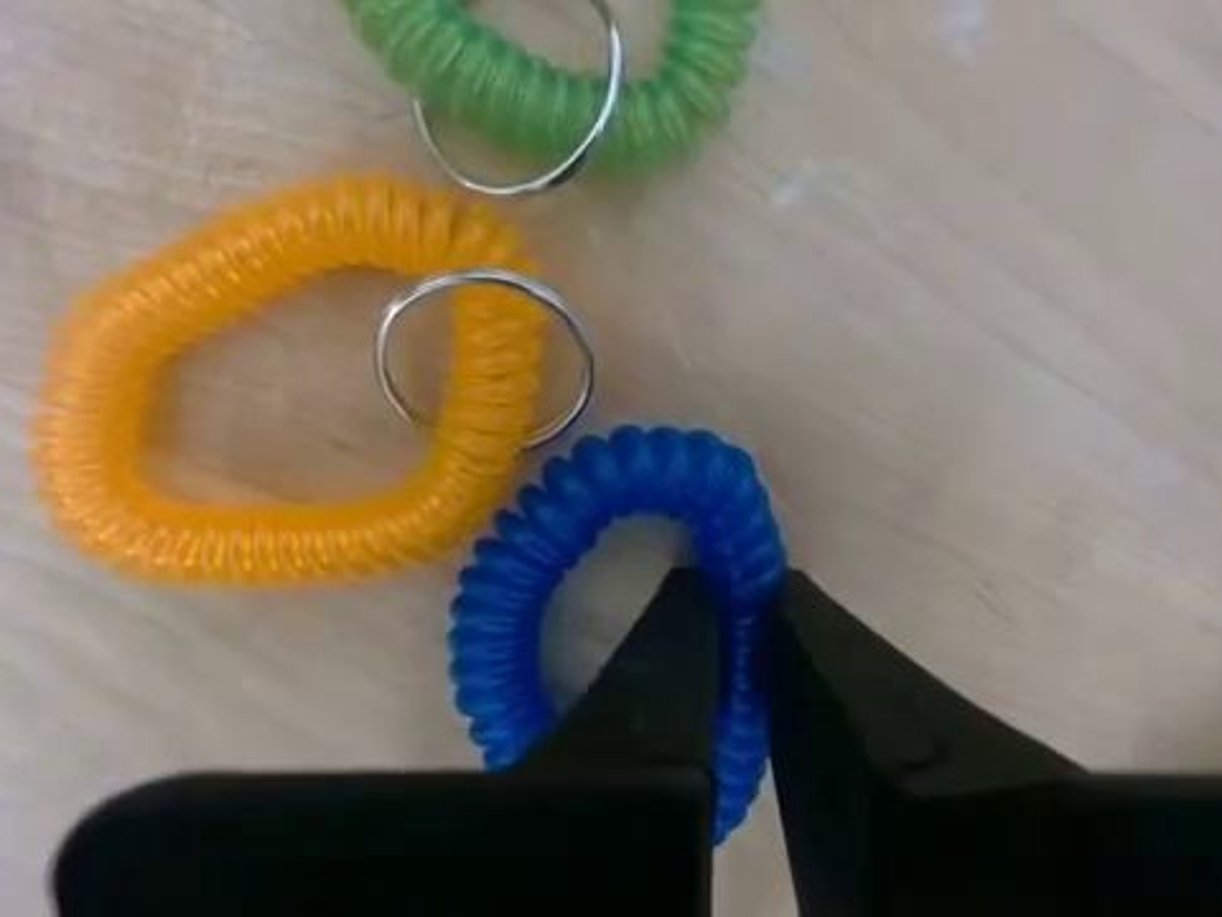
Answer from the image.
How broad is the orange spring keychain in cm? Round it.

5

